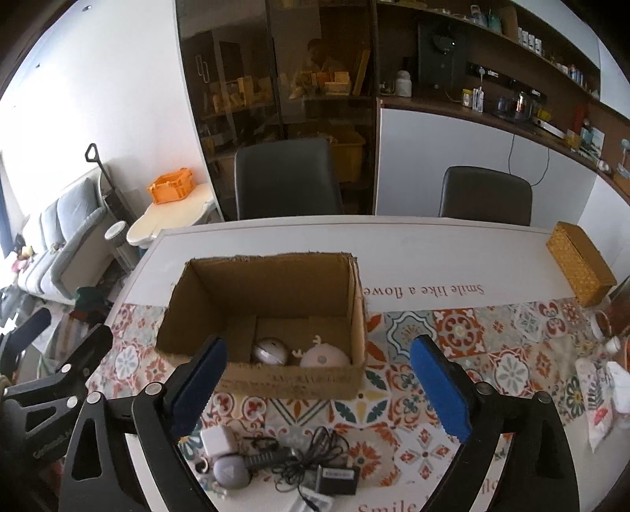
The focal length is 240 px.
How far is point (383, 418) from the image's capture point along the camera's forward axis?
0.945 ft

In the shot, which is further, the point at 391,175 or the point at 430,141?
the point at 391,175

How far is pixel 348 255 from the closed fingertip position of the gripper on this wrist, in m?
0.184

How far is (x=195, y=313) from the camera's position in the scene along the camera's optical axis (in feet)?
1.051

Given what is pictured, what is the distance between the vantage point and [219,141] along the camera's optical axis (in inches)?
40.32

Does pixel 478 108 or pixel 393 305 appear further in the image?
pixel 478 108

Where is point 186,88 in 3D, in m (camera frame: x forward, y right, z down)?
(0.746, -0.602, -0.831)

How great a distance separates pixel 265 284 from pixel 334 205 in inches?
24.91

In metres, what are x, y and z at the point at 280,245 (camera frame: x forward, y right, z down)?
(0.555, -0.087, -0.058)

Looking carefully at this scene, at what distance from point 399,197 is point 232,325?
91.8 centimetres

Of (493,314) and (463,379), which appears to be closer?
(463,379)

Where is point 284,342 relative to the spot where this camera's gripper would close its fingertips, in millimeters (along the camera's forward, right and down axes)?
(246, -55, 77)

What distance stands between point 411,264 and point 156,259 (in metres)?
0.649

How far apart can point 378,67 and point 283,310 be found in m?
0.989

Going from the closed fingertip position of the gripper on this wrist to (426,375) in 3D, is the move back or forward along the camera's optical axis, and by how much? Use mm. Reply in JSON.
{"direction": "back", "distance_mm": 36}

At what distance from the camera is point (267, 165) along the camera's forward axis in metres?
0.829

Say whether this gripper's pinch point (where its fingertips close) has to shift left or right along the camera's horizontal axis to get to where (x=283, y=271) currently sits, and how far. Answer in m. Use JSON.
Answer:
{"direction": "left", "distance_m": 0.047}

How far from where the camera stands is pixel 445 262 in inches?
19.04

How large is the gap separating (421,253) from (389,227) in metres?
0.111

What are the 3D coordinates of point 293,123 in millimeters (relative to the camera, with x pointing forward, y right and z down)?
(968, -116, -683)

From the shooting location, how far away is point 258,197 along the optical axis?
87.6 centimetres

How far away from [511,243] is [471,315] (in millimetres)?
320

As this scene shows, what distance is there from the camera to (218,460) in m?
0.232

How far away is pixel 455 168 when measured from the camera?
1.796 feet

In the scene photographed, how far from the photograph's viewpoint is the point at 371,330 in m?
0.391

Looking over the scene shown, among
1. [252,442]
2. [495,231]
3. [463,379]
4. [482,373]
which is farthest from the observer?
[495,231]

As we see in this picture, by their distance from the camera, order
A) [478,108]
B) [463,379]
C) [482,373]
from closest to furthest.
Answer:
[463,379] < [482,373] < [478,108]
